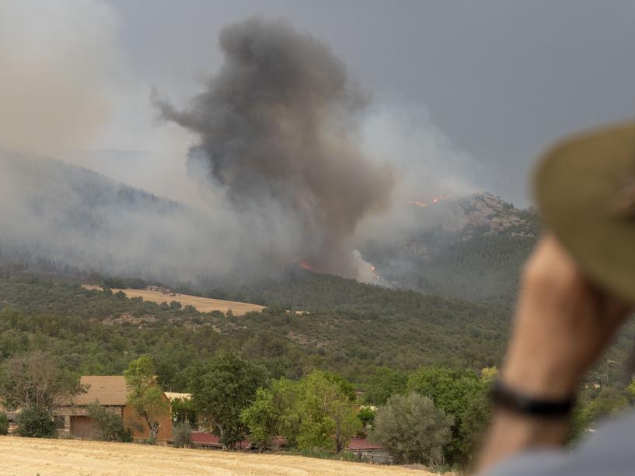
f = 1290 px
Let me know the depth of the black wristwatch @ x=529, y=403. It's 106.5 centimetres away.
